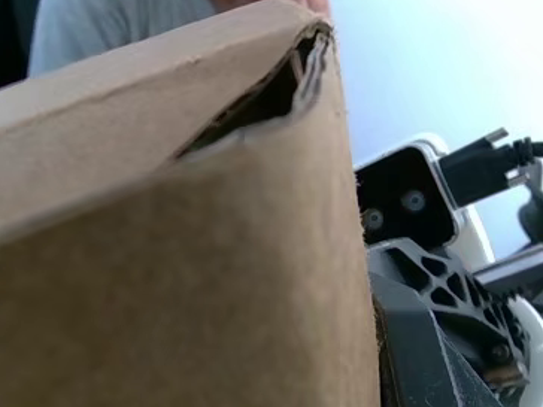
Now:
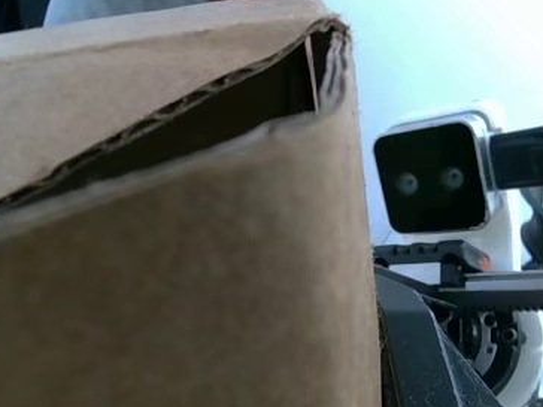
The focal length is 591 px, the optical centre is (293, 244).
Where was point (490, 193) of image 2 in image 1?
moved
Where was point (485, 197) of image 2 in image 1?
moved
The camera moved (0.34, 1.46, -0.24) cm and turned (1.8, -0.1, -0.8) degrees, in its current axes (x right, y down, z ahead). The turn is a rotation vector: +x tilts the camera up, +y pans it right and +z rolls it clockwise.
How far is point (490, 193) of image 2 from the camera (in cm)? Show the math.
Same point in image 1: it moved, so can't triangulate
Depth: about 20.9 cm
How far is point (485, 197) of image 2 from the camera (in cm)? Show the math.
Same point in image 1: it moved, so can't triangulate
Depth: about 20.9 cm
